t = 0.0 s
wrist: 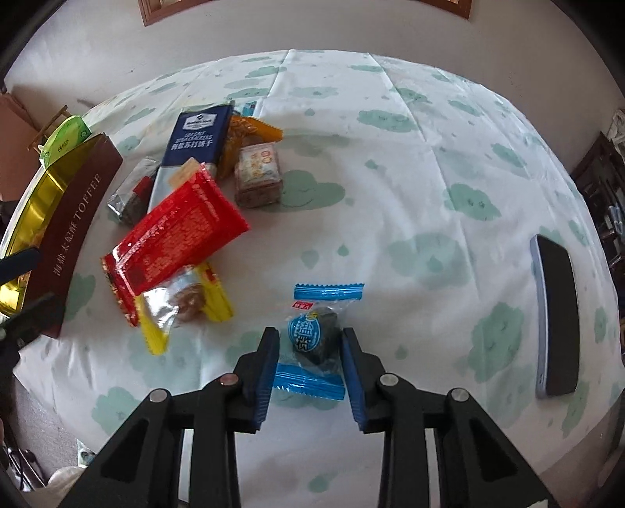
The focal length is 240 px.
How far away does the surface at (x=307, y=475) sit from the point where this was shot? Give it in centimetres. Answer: Its depth is about 9.7 cm.
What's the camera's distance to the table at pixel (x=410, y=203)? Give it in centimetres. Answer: I'd say 16.9 cm.
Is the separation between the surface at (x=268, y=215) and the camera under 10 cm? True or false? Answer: false
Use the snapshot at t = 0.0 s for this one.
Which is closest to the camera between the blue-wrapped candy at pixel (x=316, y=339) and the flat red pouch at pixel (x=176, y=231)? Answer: The blue-wrapped candy, I think.
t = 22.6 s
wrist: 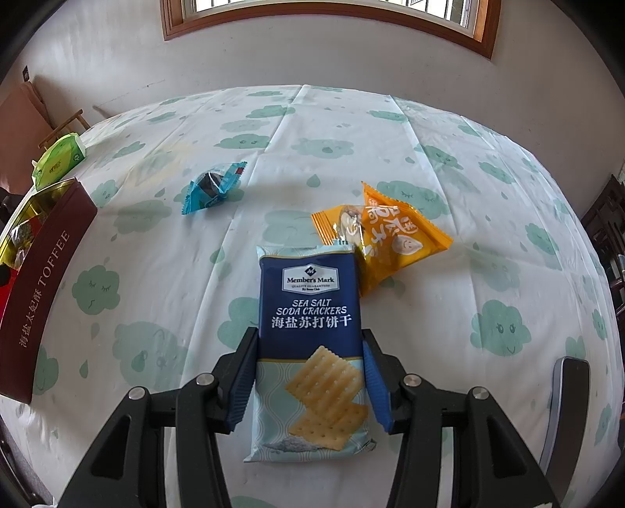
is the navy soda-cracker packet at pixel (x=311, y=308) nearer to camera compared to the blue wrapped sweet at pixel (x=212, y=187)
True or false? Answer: true
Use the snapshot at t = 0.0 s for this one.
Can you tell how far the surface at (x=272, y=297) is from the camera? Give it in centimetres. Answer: I'd estimate 14.1 cm.
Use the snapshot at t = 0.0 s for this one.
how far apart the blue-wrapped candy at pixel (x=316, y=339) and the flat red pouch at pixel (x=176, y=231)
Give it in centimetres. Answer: roughly 10.6 cm
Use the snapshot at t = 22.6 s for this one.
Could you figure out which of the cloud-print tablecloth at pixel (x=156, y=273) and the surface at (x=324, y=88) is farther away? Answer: The surface at (x=324, y=88) is deeper.
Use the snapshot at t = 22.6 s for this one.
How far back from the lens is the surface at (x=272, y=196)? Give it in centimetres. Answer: The surface at (x=272, y=196) sits about 18.5 cm away.
